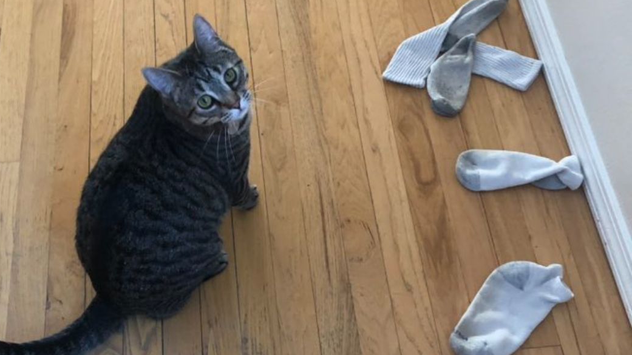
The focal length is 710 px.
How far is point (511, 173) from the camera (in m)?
1.679
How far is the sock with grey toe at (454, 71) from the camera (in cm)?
181.5
